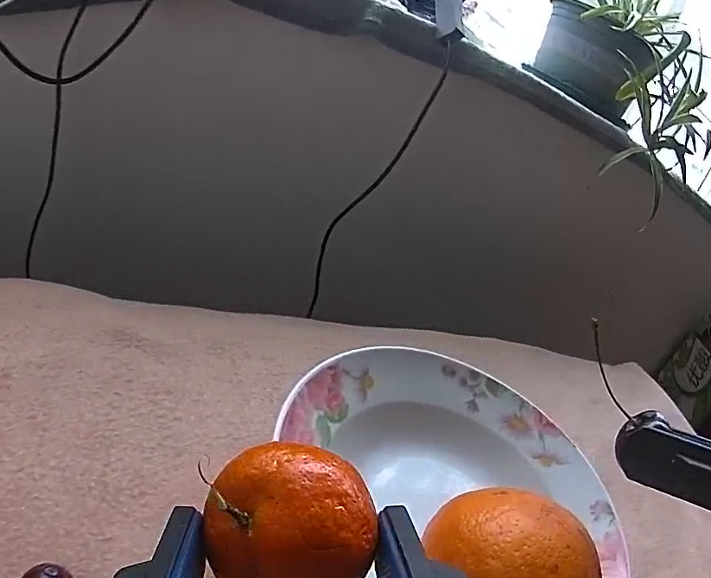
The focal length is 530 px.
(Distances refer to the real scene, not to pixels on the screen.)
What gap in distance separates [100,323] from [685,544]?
39.2 centimetres

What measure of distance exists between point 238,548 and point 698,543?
1.182 ft

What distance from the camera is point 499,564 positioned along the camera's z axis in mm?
143

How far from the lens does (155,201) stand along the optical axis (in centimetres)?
37.8

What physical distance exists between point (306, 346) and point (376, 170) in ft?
0.644

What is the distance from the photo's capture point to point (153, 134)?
0.351 meters

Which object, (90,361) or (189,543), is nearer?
(189,543)

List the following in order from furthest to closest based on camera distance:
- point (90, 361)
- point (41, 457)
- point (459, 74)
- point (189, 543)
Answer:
point (459, 74)
point (90, 361)
point (41, 457)
point (189, 543)

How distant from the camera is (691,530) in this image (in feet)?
0.986

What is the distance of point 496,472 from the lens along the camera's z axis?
0.253m

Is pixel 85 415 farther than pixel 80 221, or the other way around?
pixel 80 221

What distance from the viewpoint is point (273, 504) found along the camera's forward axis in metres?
0.094

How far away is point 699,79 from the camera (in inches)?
19.35

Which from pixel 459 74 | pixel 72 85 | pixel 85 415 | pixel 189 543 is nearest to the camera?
pixel 189 543

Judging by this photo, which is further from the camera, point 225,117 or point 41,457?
point 225,117

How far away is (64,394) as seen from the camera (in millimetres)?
197

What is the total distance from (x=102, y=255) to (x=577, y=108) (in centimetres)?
45.1

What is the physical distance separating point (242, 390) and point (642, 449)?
177mm

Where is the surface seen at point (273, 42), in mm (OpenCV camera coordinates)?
(-53, -178, 349)

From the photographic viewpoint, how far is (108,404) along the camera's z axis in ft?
0.665

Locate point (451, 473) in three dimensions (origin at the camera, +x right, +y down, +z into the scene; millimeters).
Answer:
(49, 89, 246)

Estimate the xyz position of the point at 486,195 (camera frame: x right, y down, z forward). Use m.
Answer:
(0.124, -0.090, 0.488)

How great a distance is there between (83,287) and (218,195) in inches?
5.25
